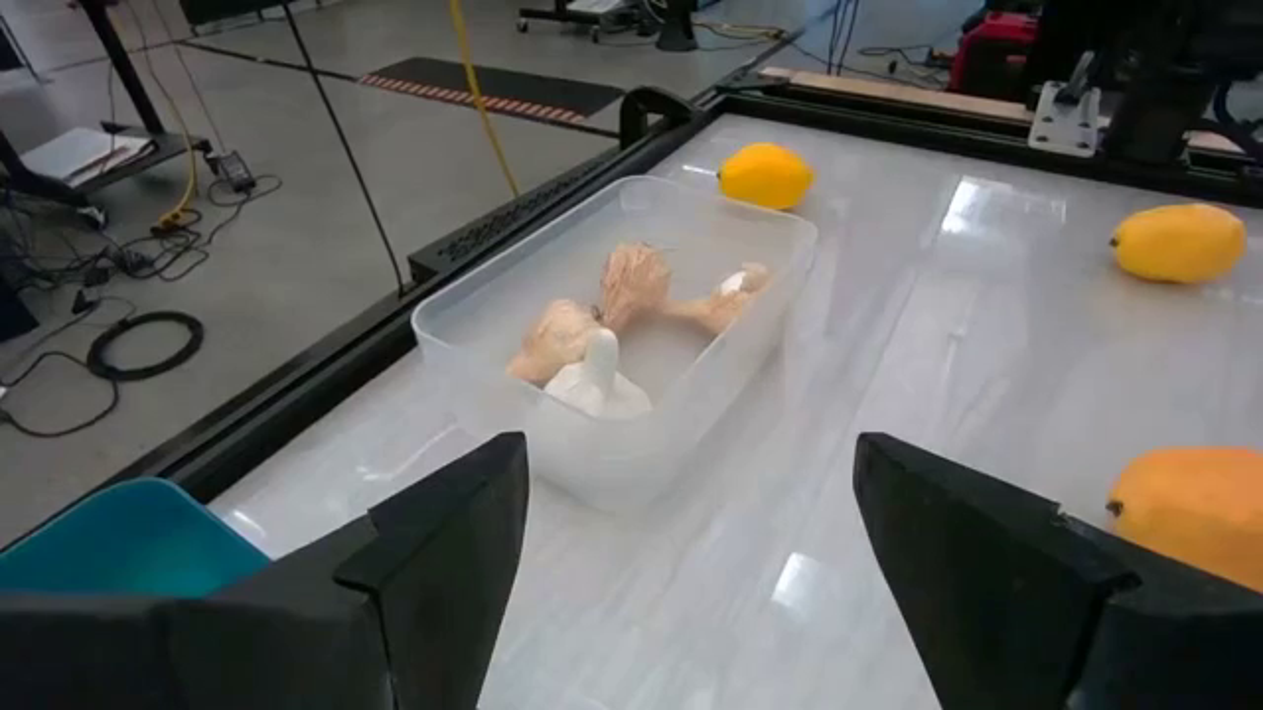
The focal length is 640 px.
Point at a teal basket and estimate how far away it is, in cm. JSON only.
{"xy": [139, 541], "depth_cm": 22.0}
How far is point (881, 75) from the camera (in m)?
3.434
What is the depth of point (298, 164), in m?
2.754
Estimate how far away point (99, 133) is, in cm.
257.1
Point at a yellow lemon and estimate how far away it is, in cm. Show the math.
Pixel: (1177, 243)
Edge pixels: (1178, 206), (1178, 281)
Size in the image = 281 - 206 = 75 px
Physical size: about 4.7 cm
Depth = focal length * physical size / size in the image = 640 * 4.7 / 75 = 40.1 cm
